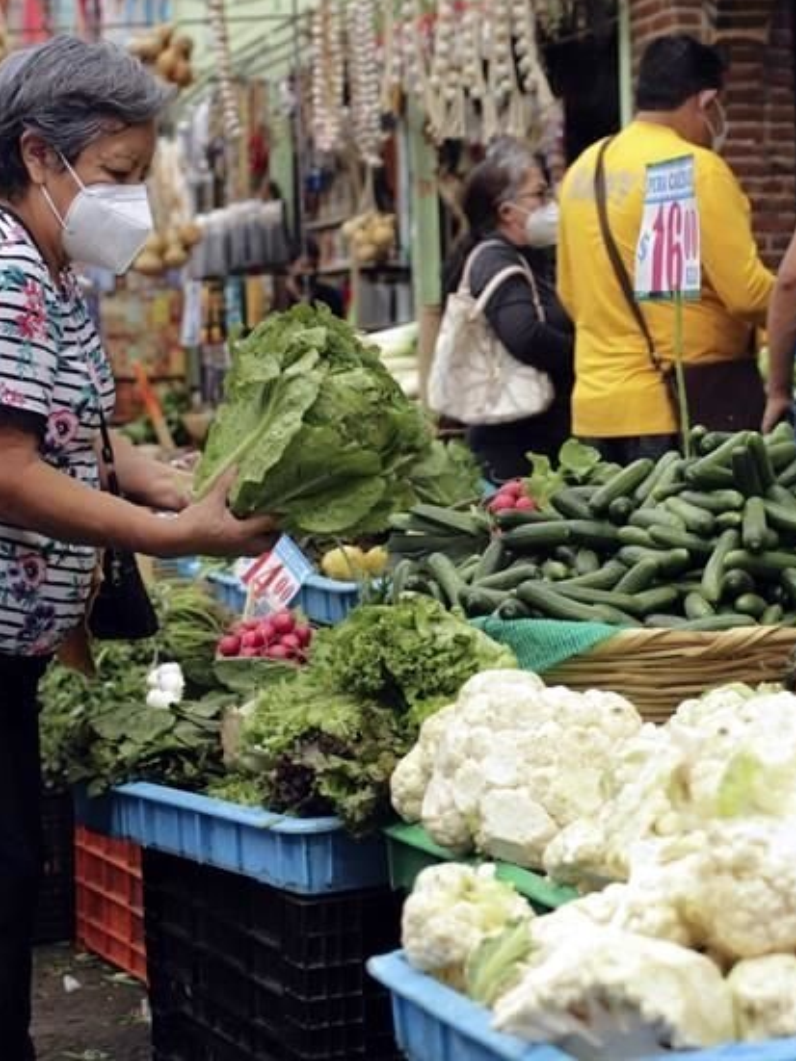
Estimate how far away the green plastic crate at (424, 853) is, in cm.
382.4
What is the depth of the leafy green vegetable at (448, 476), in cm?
529.3
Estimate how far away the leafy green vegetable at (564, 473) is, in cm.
535.2
